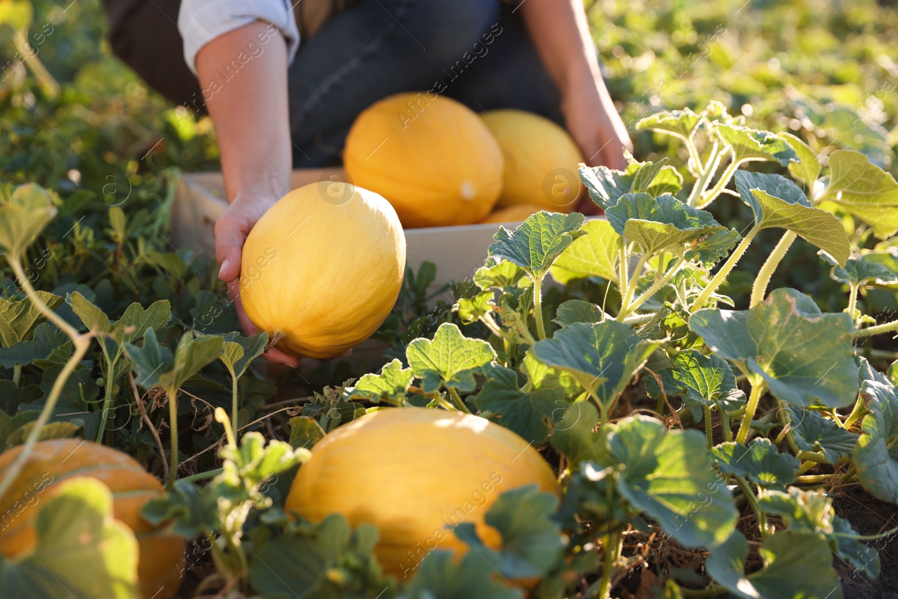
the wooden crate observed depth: 1217 millimetres.
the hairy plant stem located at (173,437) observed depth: 800 millimetres.
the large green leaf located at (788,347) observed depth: 829 millimetres.
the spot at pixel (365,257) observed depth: 958 millimetres.
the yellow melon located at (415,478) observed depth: 760 millimetres.
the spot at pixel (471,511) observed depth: 753 millimetres.
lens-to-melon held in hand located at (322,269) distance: 950 millimetres.
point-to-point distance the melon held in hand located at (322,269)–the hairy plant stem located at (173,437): 227 millimetres.
